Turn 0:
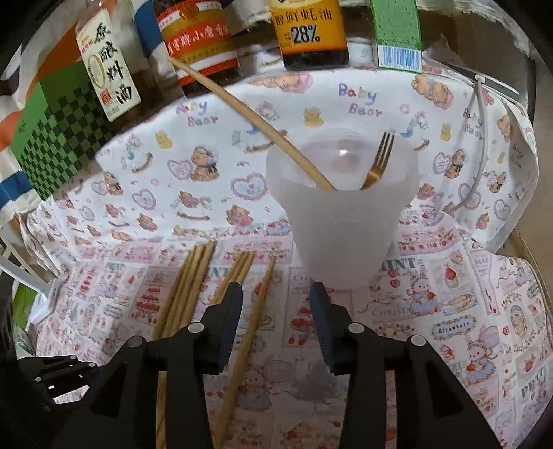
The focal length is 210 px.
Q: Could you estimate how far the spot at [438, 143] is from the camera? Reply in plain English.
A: Depth: 14.6 centimeters.
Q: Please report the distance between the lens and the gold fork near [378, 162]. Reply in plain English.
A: 13.8 centimeters.
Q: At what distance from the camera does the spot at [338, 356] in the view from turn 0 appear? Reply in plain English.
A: It's about 6.7 centimeters away.
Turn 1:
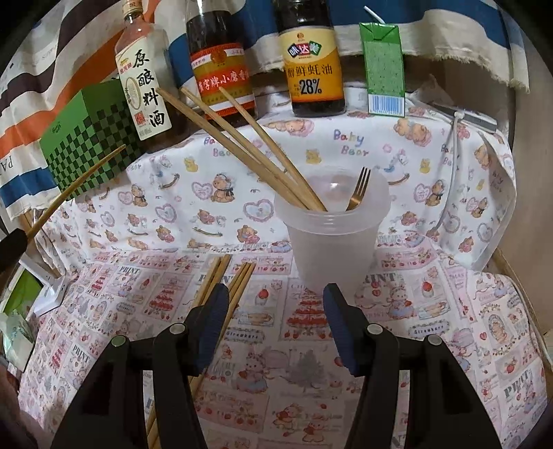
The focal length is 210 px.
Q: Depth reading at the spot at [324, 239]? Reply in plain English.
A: 14.6 centimeters, roughly.
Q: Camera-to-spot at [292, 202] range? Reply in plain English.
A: Somewhere near 16.2 centimeters.
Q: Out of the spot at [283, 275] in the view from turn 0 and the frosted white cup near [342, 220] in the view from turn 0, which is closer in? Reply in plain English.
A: Going with the frosted white cup near [342, 220] in the view from turn 0.
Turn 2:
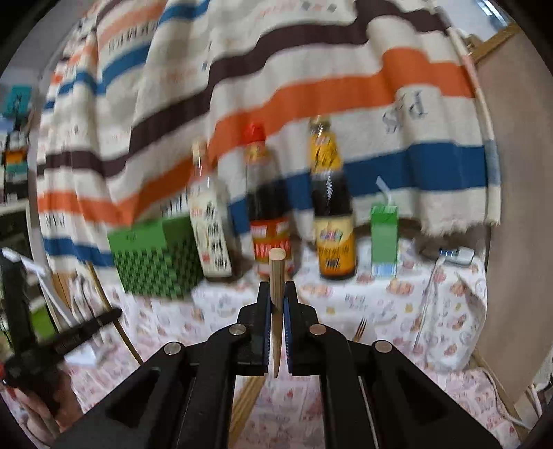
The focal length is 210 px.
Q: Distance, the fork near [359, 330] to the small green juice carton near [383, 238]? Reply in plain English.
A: Somewhere around 14.1 centimeters.
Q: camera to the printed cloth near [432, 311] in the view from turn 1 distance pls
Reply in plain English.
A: 15.5 centimeters.
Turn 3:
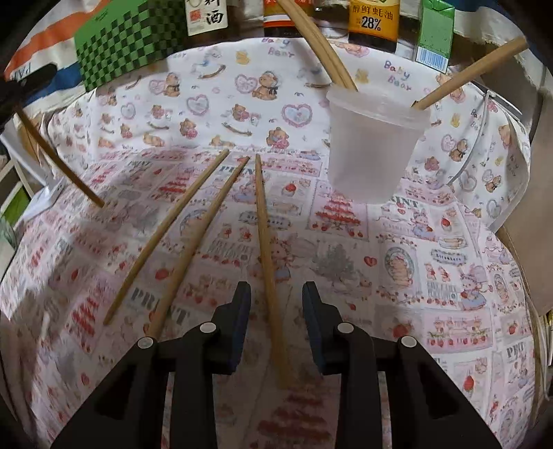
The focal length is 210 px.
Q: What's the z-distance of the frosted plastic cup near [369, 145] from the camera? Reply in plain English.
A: Close to 14.8 centimeters.
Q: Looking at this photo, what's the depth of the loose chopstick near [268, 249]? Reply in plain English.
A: Maybe 16.1 centimeters.
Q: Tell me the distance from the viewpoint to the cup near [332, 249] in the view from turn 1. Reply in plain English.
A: It's 15.2 centimeters away.
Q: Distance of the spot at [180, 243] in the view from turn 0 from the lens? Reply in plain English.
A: 24.9 centimeters, roughly.
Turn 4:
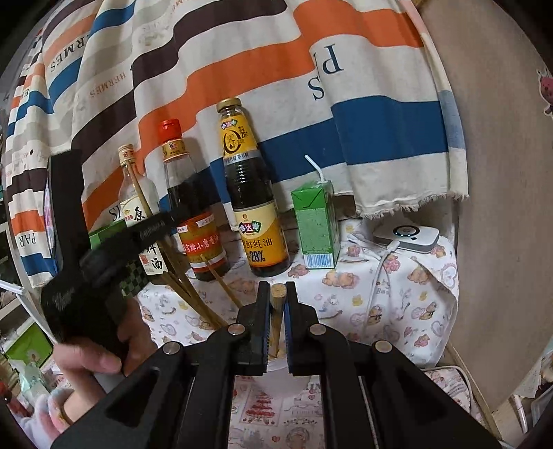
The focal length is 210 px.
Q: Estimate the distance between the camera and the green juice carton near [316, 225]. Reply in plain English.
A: About 25.7 centimeters from the camera.
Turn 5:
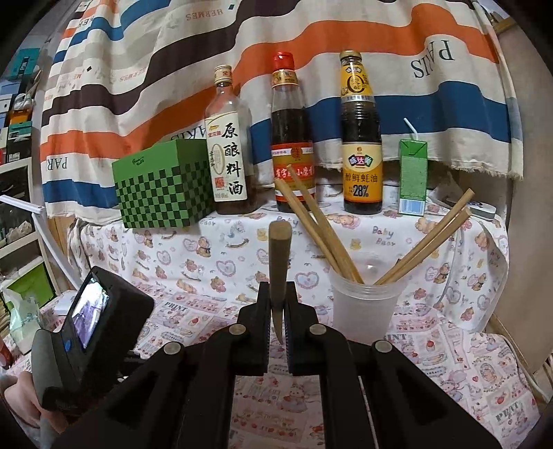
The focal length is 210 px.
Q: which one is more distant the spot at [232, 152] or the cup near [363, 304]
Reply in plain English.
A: The spot at [232, 152].
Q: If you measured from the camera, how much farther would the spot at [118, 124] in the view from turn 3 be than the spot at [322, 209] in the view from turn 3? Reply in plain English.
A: Close to 6.7 centimeters.
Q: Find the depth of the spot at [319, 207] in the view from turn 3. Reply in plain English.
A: About 19.2 centimeters from the camera.
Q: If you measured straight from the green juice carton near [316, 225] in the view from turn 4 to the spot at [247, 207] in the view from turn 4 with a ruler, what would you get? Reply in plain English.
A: 8.8 centimeters or so.
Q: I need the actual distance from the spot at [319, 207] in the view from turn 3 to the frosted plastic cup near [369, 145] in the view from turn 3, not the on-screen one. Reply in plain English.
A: That's roughly 7.3 centimeters.
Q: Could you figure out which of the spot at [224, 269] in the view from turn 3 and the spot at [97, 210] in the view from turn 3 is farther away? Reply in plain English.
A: That would be the spot at [97, 210] in the view from turn 3.
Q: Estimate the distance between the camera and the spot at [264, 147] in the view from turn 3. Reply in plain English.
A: Somewhere near 26.8 centimeters.
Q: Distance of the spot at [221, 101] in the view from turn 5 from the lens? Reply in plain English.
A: 28.2 centimeters, roughly.
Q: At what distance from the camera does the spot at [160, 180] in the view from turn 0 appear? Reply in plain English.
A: Roughly 20.0 centimeters.
